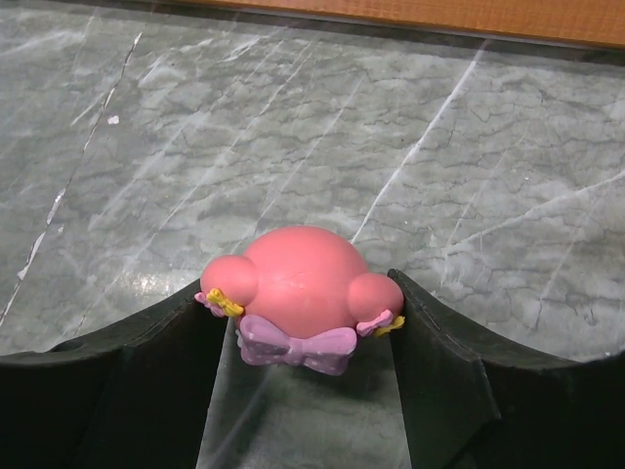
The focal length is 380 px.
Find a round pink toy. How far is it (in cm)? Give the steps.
Position in the image: (303, 293)
Edge pixels: (255, 241), (349, 359)
Apparent span = √((349 − 255)² + (359 − 241)²) = 151 px
Real span ≈ 4.3 cm
Depth = focal length × real span / apparent span = 380 × 4.3 / 151 = 10.8 cm
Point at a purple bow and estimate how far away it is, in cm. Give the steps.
Position in the image: (326, 352)
Edge pixels: (240, 338), (352, 353)
Apparent span = √((352 − 240)² + (353 − 338)²) = 113 px
Real span ≈ 2.9 cm
Depth = focal length × real span / apparent span = 380 × 2.9 / 113 = 9.8 cm
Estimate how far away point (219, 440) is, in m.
0.138
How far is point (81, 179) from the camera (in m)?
0.185
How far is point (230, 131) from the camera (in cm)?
18.7
